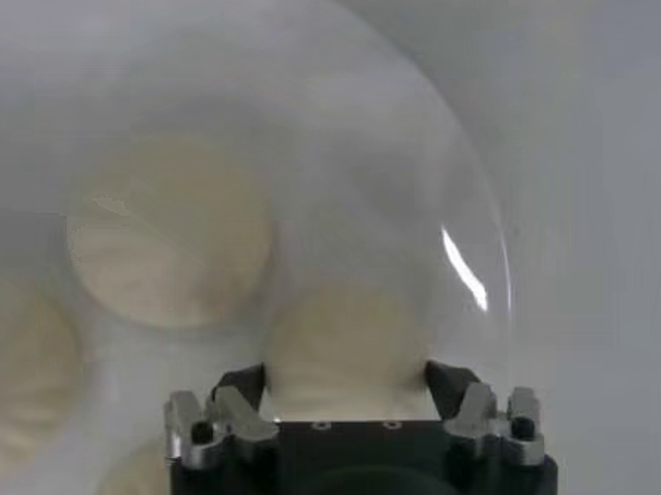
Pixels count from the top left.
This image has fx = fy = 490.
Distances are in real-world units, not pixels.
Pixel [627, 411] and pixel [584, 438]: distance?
3.8 cm
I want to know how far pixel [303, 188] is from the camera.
22.5 cm
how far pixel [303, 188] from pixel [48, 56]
11.2 cm
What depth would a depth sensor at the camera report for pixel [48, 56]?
18.1 cm
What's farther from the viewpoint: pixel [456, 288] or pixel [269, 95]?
pixel [456, 288]
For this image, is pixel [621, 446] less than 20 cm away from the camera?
no
